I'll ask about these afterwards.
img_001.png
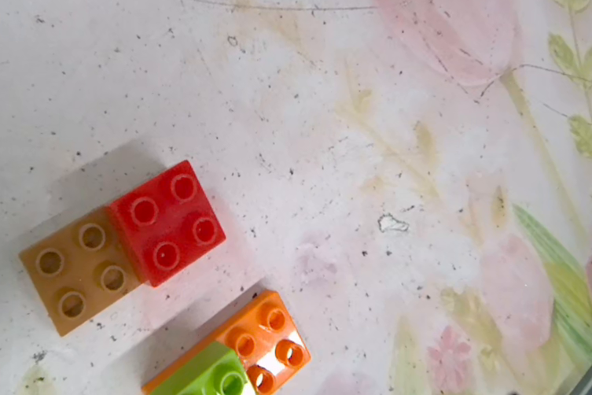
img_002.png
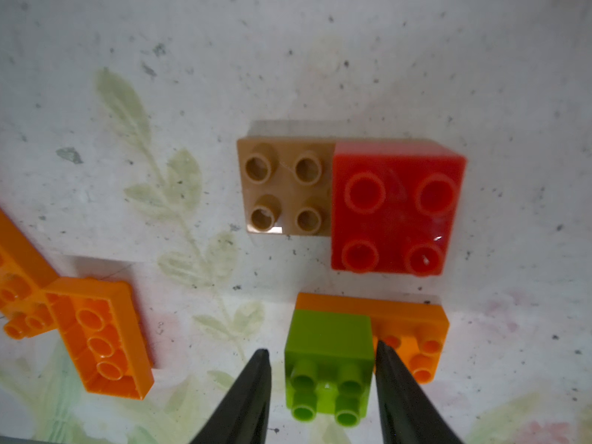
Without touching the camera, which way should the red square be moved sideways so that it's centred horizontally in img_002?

left

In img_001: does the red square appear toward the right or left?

left

